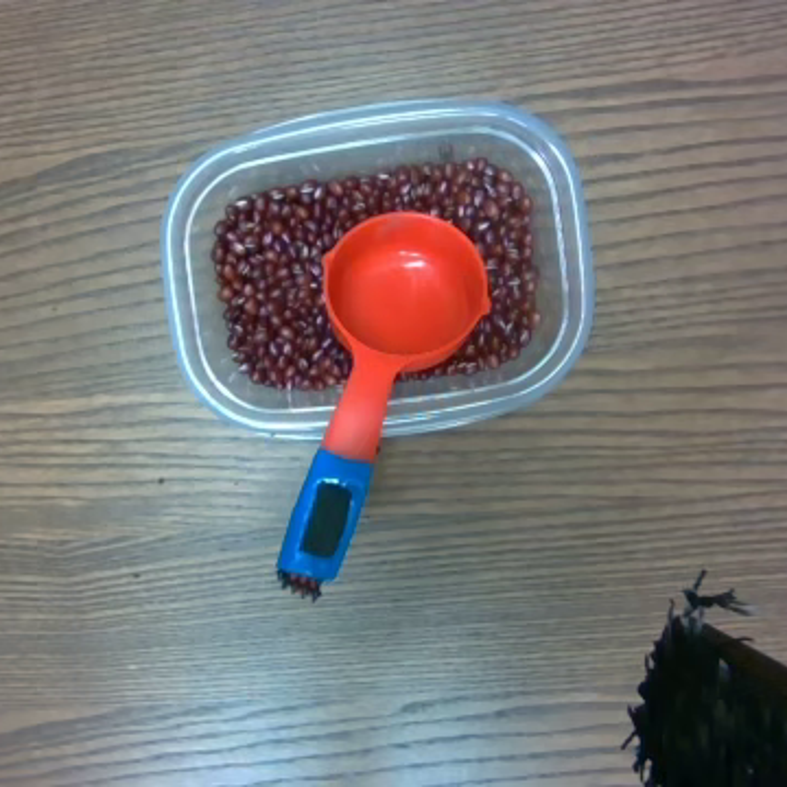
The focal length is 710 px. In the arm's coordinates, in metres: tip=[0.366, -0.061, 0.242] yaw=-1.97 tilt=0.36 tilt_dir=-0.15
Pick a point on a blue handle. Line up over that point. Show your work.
Blue handle: pixel (324, 521)
Spot straight below the gripper: (354, 449)
Offset right in the image ≈ -0.010 m
Offset up in the image ≈ -0.025 m
Image right, in the arm's axes = (cos(yaw), sin(yaw)) = (cos(-1.97), sin(-1.97)) = (-0.389, -0.921)
Image up, in the arm's axes = (-sin(yaw), cos(yaw)) = (0.921, -0.389)
Move = offset right · image right + offset up · image up = -0.010 · (-0.389, -0.921) + (-0.025) · (0.921, -0.389) = (-0.019, 0.019) m
New position = tip + move = (0.366, -0.061) + (-0.019, 0.019) = (0.347, -0.042) m
Length of the move = √((-0.019)² + 0.019²) = 0.027 m
Lined up already (within 0.02 m)? 0.027 ≥ 0.02, so no
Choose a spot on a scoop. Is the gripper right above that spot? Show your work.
Scoop: pixel (407, 274)
Spot straight below the gripper: (354, 449)
Offset right in the image ≈ 0.019 m
Offset up in the image ≈ 0.066 m
Image right, in the arm's axes = (cos(yaw), sin(yaw)) = (cos(-1.97), sin(-1.97)) = (-0.389, -0.921)
Image up, in the arm's axes = (-sin(yaw), cos(yaw)) = (0.921, -0.389)
Move = offset right · image right + offset up · image up = 0.019 · (-0.389, -0.921) + 0.066 · (0.921, -0.389) = (0.053, -0.043) m
New position = tip + move = (0.366, -0.061) + (0.053, -0.043) = (0.419, -0.104) m
Length of the move = √(0.053² + (-0.043)²) = 0.068 m
Lined up (within 0.02 m)? 0.068 ≥ 0.02, so no
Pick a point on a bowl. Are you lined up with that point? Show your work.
Bowl: pixel (363, 141)
Spot straight below the gripper: (354, 449)
Offset right in the image ≈ 0.001 m
Offset up in the image ≈ 0.116 m
Image right, in the arm's axes = (cos(yaw), sin(yaw)) = (cos(-1.97), sin(-1.97)) = (-0.389, -0.921)
Image up, in the arm's axes = (-sin(yaw), cos(yaw)) = (0.921, -0.389)
Move = offset right · image right + offset up · image up = 0.001 · (-0.389, -0.921) + 0.116 · (0.921, -0.389) = (0.106, -0.046) m
New position = tip + move = (0.366, -0.061) + (0.106, -0.046) = (0.472, -0.107) m
Length of the move = √(0.106² + (-0.046)²) = 0.116 m
Lined up (within 0.02 m)? 0.116 ≥ 0.02, so no
